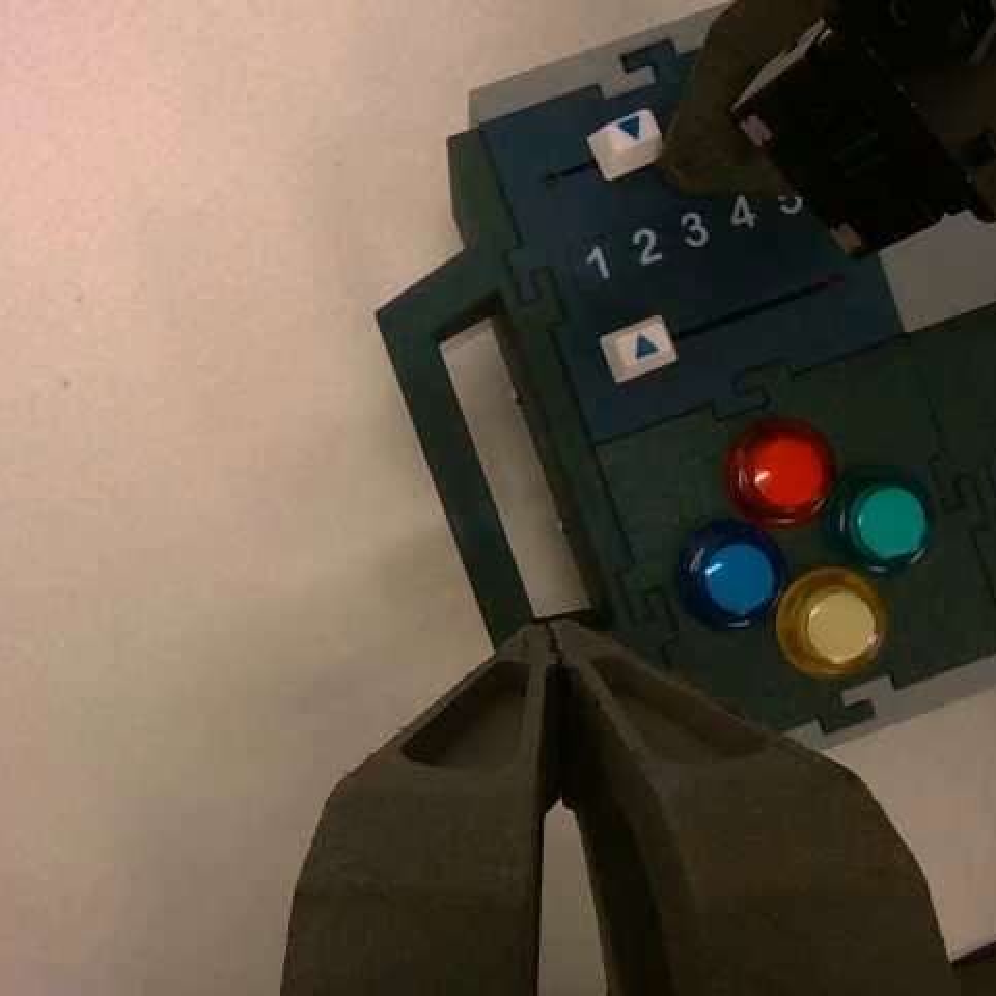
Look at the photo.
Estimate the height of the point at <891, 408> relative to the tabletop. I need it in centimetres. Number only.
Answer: 8.6
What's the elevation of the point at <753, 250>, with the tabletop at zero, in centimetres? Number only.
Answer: 8.6
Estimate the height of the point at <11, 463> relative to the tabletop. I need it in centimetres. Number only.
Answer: 0.0
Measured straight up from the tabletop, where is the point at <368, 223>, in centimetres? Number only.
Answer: 0.0
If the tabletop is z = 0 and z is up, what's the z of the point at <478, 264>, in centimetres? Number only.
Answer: 8.6
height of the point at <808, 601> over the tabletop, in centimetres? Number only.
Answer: 9.2
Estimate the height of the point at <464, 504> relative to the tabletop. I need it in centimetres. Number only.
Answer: 8.6
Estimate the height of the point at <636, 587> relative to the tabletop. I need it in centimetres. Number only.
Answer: 8.7
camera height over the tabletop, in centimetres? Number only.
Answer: 35.1
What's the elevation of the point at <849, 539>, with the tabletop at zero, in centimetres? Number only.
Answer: 9.2
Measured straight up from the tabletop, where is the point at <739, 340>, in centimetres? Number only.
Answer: 8.6
